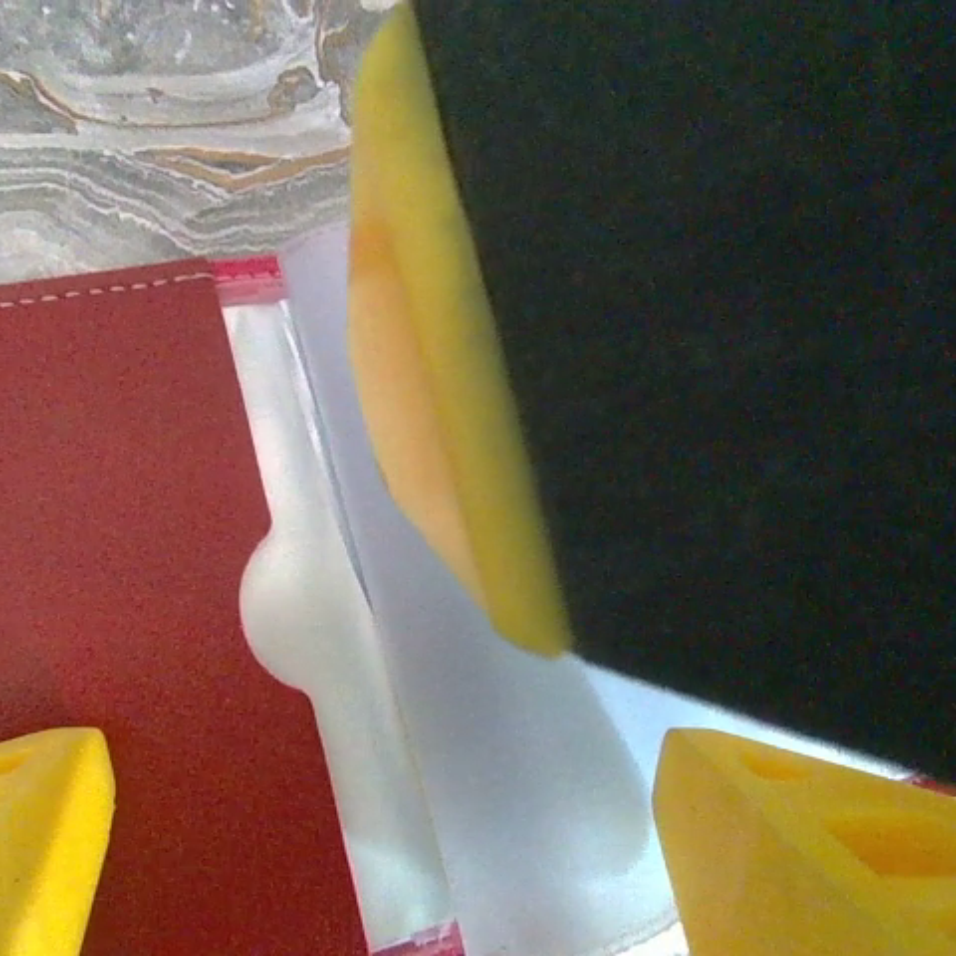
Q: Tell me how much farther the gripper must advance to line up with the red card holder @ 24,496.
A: ~23 mm
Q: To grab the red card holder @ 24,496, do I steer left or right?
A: left
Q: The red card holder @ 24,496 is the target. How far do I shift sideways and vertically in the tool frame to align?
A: 48 mm to the left and 25 mm up
